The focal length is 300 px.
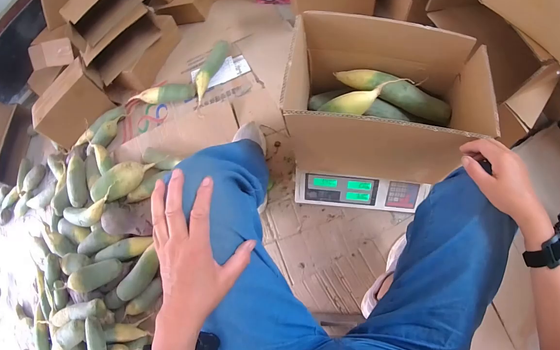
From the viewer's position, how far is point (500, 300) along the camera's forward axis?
0.620m

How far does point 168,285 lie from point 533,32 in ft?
2.364

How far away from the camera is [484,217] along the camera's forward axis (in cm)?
31.1

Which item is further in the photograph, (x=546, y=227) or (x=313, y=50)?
(x=313, y=50)

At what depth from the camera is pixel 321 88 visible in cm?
68.1

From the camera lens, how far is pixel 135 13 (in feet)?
2.508

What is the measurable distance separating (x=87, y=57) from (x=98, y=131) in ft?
0.822

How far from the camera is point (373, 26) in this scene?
457 mm

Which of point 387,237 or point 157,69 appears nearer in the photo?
point 387,237

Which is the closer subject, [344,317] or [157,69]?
[344,317]

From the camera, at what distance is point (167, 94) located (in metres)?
0.894

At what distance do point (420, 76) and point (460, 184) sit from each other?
0.306m

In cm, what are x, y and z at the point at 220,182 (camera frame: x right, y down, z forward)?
(-6.9, 0.8, 33.8)

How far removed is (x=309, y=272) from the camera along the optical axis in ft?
2.344

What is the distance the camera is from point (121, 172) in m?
0.727

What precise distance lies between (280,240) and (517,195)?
570 millimetres

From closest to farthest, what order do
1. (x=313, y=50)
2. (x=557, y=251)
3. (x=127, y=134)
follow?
(x=557, y=251)
(x=313, y=50)
(x=127, y=134)

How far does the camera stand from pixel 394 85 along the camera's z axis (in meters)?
0.556

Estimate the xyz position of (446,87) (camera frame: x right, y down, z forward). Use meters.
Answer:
(0.357, -0.200, 0.566)

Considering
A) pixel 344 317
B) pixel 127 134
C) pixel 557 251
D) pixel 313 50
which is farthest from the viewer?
pixel 127 134

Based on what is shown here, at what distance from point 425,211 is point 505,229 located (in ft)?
0.412

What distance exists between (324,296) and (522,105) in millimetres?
709

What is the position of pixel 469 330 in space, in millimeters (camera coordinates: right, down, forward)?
(261, 222, 318)
